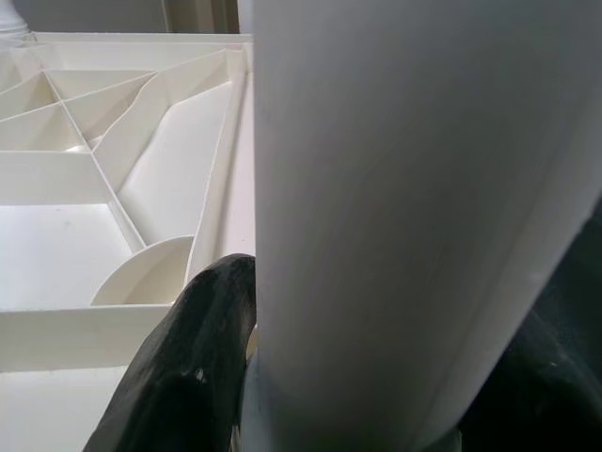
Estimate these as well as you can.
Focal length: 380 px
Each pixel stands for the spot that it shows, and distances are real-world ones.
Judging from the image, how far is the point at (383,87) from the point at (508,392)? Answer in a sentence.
My estimate is 0.048m.
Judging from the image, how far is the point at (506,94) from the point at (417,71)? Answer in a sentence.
My estimate is 0.010m.
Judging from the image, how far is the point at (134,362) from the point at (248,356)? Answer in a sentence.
My estimate is 0.020m.
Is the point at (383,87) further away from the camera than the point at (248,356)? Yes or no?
no
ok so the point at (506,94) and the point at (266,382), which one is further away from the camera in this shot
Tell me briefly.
the point at (266,382)
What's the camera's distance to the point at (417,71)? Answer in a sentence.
The camera is 0.040m from the point at (417,71).
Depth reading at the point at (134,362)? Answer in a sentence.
I'd say 0.062m.
